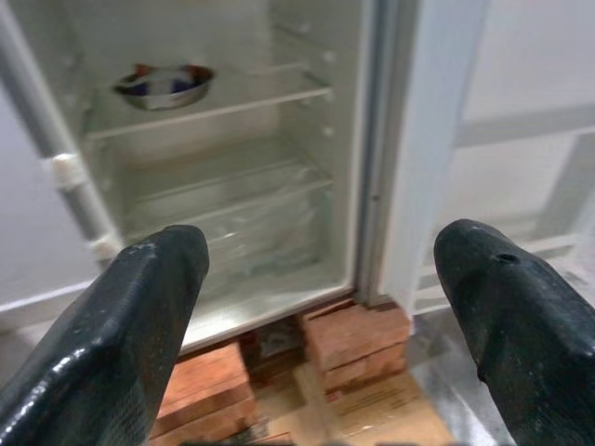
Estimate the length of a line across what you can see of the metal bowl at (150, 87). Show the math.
Real span ~ 14.9 cm
Opposite edges: (112, 87), (208, 87)
Span in pixels = 208 - 112 = 96 px
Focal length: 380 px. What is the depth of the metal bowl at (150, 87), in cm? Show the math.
Depth = focal length * real span / span in pixels = 380 * 14.9 / 96 = 59.0 cm
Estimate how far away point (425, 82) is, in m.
0.47
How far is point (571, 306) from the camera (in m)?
0.06
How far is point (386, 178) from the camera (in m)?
0.61
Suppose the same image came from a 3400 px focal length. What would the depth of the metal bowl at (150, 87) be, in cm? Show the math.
Depth = focal length * real span / span in pixels = 3400 * 14.9 / 96 = 527.7 cm
